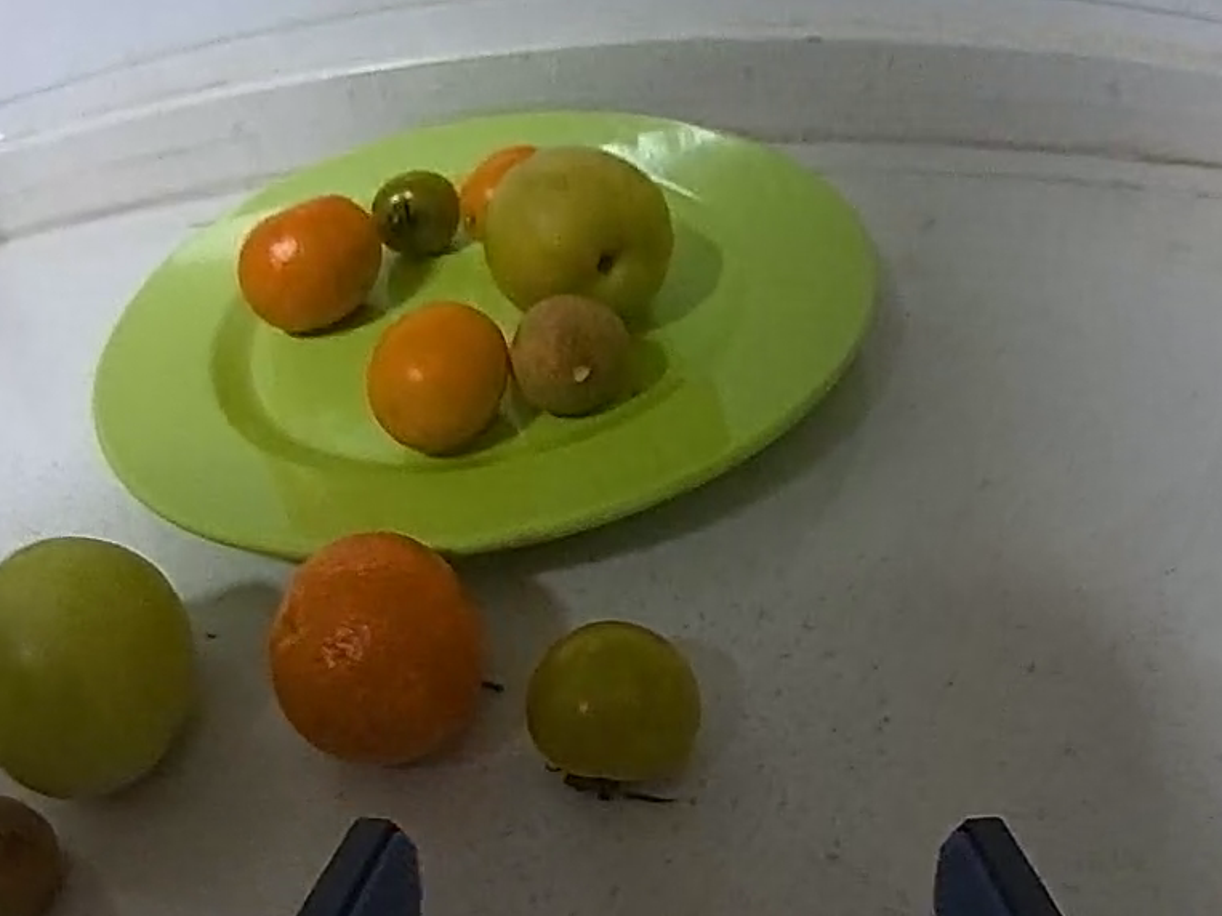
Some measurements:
Horizontal move in the image needed to bring the large green fruit near [74, 668] to the small green fruit near [609, 700]: right.
The horizontal direction the large green fruit near [74, 668] must move in the image to reach the green plate near [758, 393] is right.
the depth move for the green plate near [758, 393] to reach the large green fruit near [74, 668], relative to the camera, is closer
Considering only the image's vertical axis, the way the green plate near [758, 393] lies from the large green fruit near [74, 668] is up.
In image terms, the vertical direction the small green fruit near [609, 700] must move to reach the green plate near [758, 393] is up.
